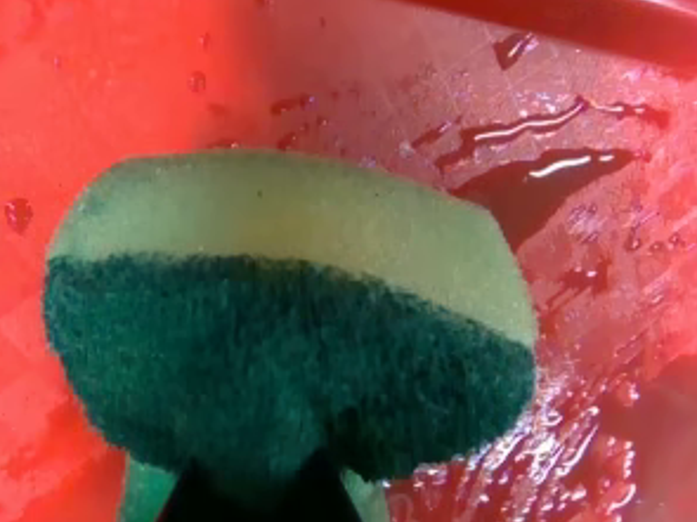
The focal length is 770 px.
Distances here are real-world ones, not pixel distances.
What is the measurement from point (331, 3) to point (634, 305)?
0.398 feet

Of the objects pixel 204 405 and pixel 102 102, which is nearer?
pixel 204 405

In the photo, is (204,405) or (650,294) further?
(650,294)

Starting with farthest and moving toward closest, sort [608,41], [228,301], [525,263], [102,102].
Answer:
[525,263] → [608,41] → [102,102] → [228,301]

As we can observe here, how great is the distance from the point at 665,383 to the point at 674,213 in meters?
0.056

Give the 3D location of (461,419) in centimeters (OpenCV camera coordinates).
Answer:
(1.3, 1.8, 9.2)

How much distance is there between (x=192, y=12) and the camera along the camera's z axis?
13.0 centimetres

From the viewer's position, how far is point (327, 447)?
88mm

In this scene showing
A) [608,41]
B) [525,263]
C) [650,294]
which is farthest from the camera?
[650,294]

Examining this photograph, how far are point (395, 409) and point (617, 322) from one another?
0.139 m

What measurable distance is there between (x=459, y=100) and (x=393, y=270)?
87 millimetres

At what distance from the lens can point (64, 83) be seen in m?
0.126

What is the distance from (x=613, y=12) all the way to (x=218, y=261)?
0.114 metres

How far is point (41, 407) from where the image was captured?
0.150m

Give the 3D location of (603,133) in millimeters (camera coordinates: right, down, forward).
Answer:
(58, -30, 182)

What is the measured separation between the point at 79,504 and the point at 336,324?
11.0cm

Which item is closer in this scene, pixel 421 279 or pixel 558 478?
pixel 421 279

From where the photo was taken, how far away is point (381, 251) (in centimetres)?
8.5

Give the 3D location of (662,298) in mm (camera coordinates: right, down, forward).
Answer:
(83, 10, 216)

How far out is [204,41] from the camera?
13.3cm

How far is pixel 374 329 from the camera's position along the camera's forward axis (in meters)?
0.084

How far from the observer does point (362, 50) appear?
0.147 metres

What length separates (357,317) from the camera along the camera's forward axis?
0.272 feet
